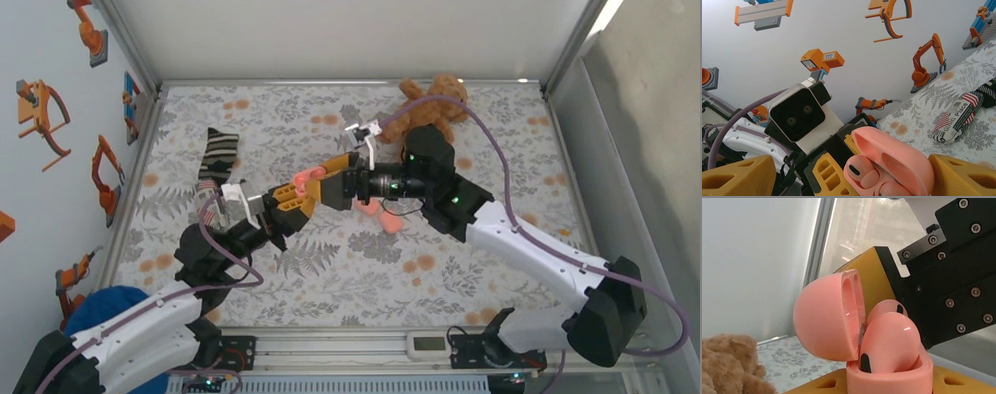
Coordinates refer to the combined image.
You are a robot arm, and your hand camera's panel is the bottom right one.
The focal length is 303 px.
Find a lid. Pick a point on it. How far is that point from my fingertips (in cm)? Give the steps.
Where the fingertips would meet: at (890, 384), depth ≈ 9.3 cm
Lid: at (828, 319), depth ≈ 6.6 cm
Ahead = object depth - fingertip depth = 6.6 - 9.3 = -2.7 cm
Right of the fingertips ≈ -1.4 cm
Down from the fingertips ≈ -2.5 cm
Distance = √(ahead² + right² + down²) = √((-2.7)² + (-1.4)² + (-2.5)²) = 3.9 cm
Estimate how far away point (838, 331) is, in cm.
6.6
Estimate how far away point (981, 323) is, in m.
0.158
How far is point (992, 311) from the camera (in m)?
0.154
